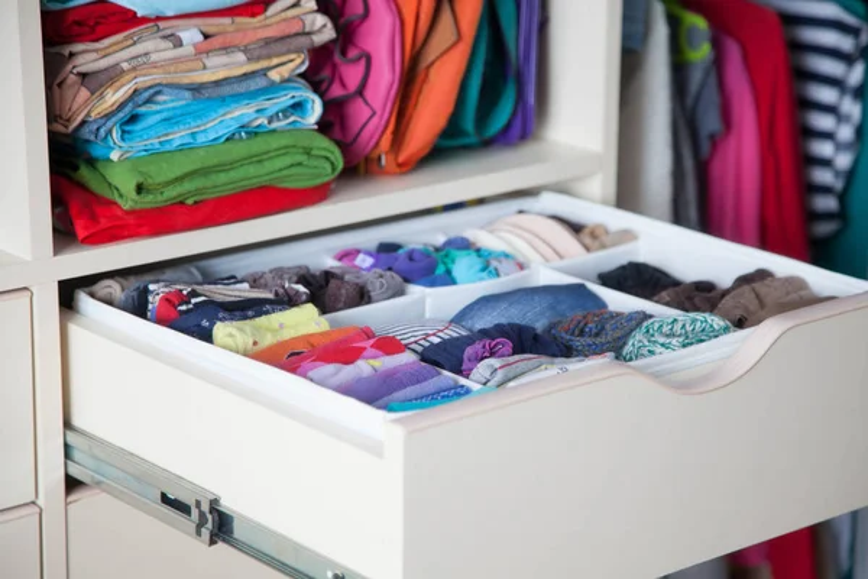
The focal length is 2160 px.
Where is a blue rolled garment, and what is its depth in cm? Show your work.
Position in the image: (200, 122)
Endpoints: (75, 142), (321, 102)
Size in pixels = √((321 − 75)² + (142 − 102)²) = 249 px
Actual size ≈ 23.3 cm
Depth = focal length × actual size / size in pixels = 2160 × 23.3 / 249 = 202.1 cm
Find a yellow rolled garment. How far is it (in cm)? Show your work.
Position in the image: (268, 329)
Endpoints: (214, 342), (323, 317)
Size in pixels = √((323 − 214)² + (342 − 317)²) = 112 px
Actual size ≈ 10.0 cm
Depth = focal length × actual size / size in pixels = 2160 × 10.0 / 112 = 192.9 cm
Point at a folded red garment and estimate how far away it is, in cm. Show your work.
Position in the image: (175, 216)
Endpoints: (57, 216), (326, 196)
Size in pixels = √((326 − 57)² + (216 − 196)²) = 270 px
Actual size ≈ 25.0 cm
Depth = focal length × actual size / size in pixels = 2160 × 25.0 / 270 = 200.0 cm
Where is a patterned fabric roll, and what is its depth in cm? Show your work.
Position in the image: (673, 335)
Endpoints: (621, 352), (728, 322)
Size in pixels = √((728 − 621)² + (352 − 322)²) = 111 px
Actual size ≈ 10.2 cm
Depth = focal length × actual size / size in pixels = 2160 × 10.2 / 111 = 198.5 cm
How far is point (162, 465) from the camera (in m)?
1.888
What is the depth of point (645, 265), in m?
2.207
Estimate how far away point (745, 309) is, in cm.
205.5
